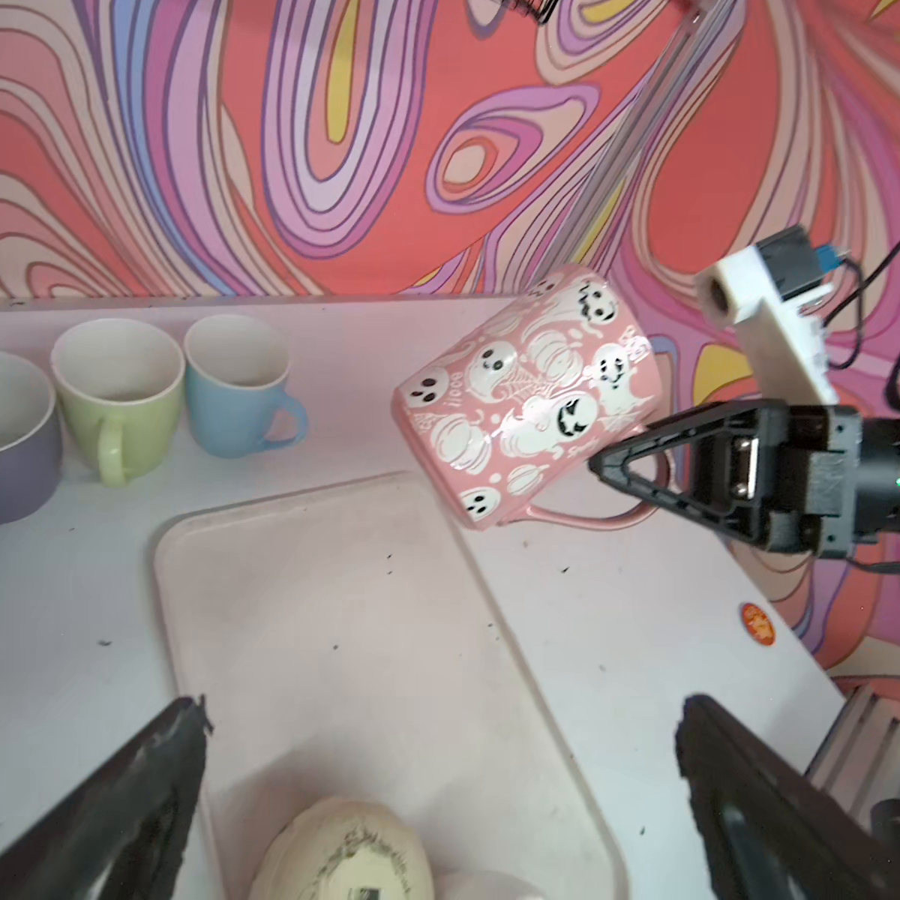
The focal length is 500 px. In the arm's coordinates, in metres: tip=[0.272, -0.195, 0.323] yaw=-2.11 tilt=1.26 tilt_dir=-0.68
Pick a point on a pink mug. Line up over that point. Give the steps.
Pink mug: at (550, 385)
Spot straight below the gripper: (232, 890)
Error right in the image ≈ 0.067 m
Error up in the image ≈ 0.149 m
Image right, in the arm's axes = (cos(yaw), sin(yaw)) = (cos(-2.11), sin(-2.11)) = (-0.513, -0.858)
Image up, in the arm's axes = (-sin(yaw), cos(yaw)) = (0.858, -0.513)
Move = error right × image right + error up × image up = 0.067 × (-0.513, -0.858) + 0.149 × (0.858, -0.513) = (0.093, -0.134) m
Goal = tip + move = (0.272, -0.195) + (0.093, -0.134) = (0.365, -0.329) m
Distance to move = √(0.093² + (-0.134)²) = 0.163 m
Lined up before the move (within 0.02 m)? 0.163 ≥ 0.02, so no
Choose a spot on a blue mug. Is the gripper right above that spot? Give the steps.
Blue mug: at (235, 348)
Spot straight below the gripper: (232, 890)
Error right in the image ≈ -0.099 m
Error up in the image ≈ 0.341 m
Image right, in the arm's axes = (cos(yaw), sin(yaw)) = (cos(-2.11), sin(-2.11)) = (-0.513, -0.858)
Image up, in the arm's axes = (-sin(yaw), cos(yaw)) = (0.858, -0.513)
Move = error right × image right + error up × image up = -0.099 × (-0.513, -0.858) + 0.341 × (0.858, -0.513) = (0.343, -0.090) m
Goal = tip + move = (0.272, -0.195) + (0.343, -0.090) = (0.615, -0.285) m
Distance to move = √(0.343² + (-0.090)²) = 0.355 m
Lined up (within 0.02 m)? 0.355 ≥ 0.02, so no
